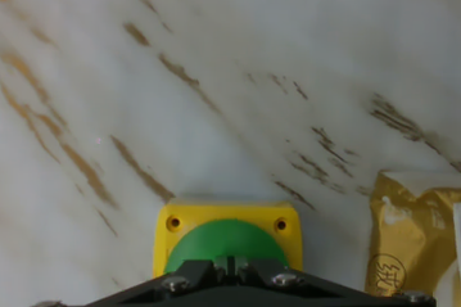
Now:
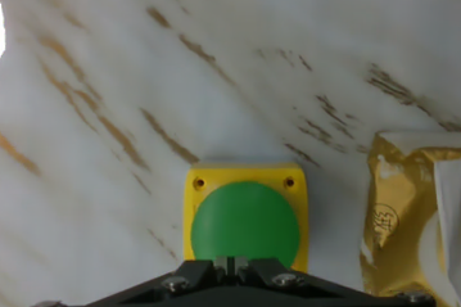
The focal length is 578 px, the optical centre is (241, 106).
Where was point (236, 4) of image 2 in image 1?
[225, 23]
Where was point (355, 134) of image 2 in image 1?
[354, 172]
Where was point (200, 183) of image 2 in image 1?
[175, 222]
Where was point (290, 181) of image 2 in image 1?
[282, 223]
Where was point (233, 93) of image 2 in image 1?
[218, 122]
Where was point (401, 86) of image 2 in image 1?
[407, 120]
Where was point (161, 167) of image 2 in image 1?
[132, 205]
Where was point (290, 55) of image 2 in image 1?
[284, 82]
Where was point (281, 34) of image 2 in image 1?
[274, 57]
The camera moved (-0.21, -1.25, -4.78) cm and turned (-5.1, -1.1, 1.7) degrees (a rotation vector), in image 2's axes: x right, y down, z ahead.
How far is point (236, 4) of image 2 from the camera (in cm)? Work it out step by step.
In image 1: (225, 23)
Lens distortion: small
Corrected for the turn = (225, 23) rotated by (5.1, 1.1, -1.7) degrees = (233, -30)
Disparity in y = -30 - 4 = -34 px
Pixels from centre = -30 - 106 = -136 px
Depth = (focal length * move down - pixels from centre * move ahead) / disparity = (578 * (-1.25) - (-136) * (-4.78)) / (-34) = (-722.5 - 650.08) / (-34) = -1372.58 / (-34) = 40.4 cm
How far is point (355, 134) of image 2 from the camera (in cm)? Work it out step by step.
In image 1: (354, 172)
Lens distortion: small
Corrected for the turn = (354, 172) rotated by (5.1, 1.1, -1.7) degrees = (366, 117)
Disparity in y = 117 - 134 = -17 px
Pixels from centre = 117 - 106 = 11 px
Depth = (focal length * move down - pixels from centre * move ahead) / disparity = (578 * (-1.25) - 11 * (-4.78)) / (-17) = (-722.5 - (-52.58)) / (-17) = -669.92 / (-17) = 39.4 cm
